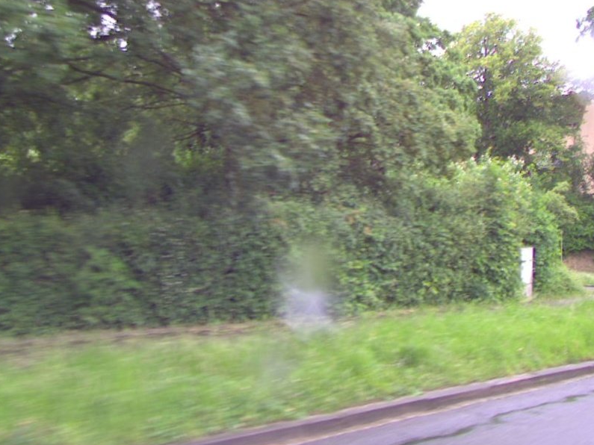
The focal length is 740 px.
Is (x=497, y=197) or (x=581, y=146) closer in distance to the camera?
(x=497, y=197)

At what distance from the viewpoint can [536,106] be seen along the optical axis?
5962 centimetres

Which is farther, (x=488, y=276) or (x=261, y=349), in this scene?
(x=488, y=276)

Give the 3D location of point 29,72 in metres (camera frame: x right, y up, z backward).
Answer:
(-2.42, 1.31, -6.52)

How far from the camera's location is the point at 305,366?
23.9 ft

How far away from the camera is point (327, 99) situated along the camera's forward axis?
36.5ft

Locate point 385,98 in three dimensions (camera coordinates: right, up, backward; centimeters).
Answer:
(190, 263, -1696)

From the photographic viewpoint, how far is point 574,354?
10478mm

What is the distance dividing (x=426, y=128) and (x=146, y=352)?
11.1 m

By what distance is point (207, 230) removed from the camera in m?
12.0

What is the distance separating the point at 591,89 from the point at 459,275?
158ft

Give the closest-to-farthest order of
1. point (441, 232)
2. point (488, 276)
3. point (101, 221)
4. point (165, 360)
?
point (165, 360) < point (101, 221) < point (441, 232) < point (488, 276)

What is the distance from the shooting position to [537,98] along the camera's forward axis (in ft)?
187

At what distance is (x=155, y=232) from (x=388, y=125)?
8.09m

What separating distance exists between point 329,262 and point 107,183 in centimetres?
563

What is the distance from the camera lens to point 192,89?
8646mm

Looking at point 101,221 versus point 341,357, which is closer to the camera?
point 341,357

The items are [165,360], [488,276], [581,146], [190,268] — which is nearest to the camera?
[165,360]

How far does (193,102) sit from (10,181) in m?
6.17

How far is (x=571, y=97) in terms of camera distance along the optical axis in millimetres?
60095

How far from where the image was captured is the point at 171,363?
22.3 feet

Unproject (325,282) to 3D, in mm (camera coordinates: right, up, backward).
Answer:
(519, -1118, -14321)

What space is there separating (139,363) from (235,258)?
19.3 ft
